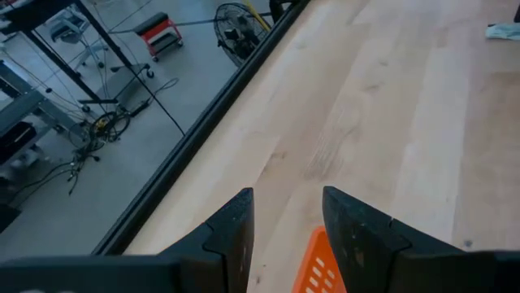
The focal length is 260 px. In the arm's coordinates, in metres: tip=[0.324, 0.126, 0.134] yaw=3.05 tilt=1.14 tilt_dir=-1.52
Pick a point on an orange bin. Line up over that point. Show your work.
Orange bin: pixel (318, 277)
Spot straight below the gripper: (324, 279)
Gap right in the image ≈ -0.003 m
Gap up in the image ≈ 0.002 m
Image right, in the arm's axes = (cos(yaw), sin(yaw)) = (cos(3.05), sin(3.05)) = (-0.996, 0.091)
Image up, in the arm's axes = (-sin(yaw), cos(yaw)) = (-0.091, -0.996)
Move = gap right * image right + gap up * image up = -0.003 * (-0.996, 0.091) + 0.002 * (-0.091, -0.996) = (0.003, -0.002) m
New position = tip + move = (0.324, 0.126) + (0.003, -0.002) = (0.327, 0.124) m
Length of the move = sqrt(0.003^2 + (-0.002)^2) = 0.004 m
Lined up already (within 0.02 m)? 0.004 < 0.02, so yes
